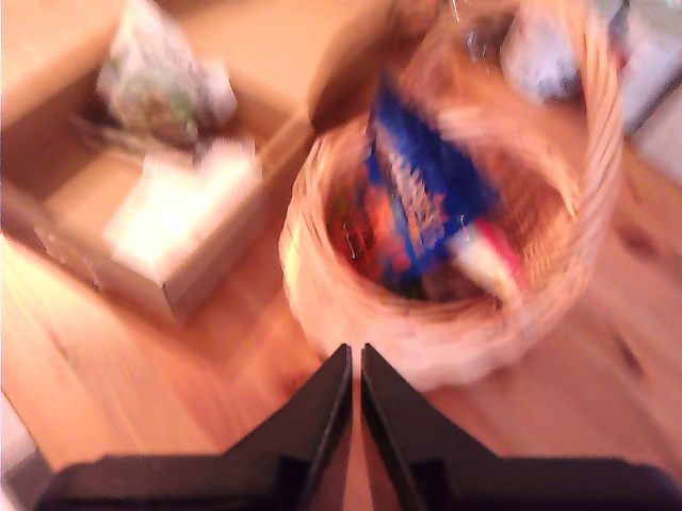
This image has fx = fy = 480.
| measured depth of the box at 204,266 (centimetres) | 38.1 |
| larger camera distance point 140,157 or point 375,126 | point 140,157 |
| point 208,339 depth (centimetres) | 38.5 |
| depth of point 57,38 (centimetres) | 52.1 |
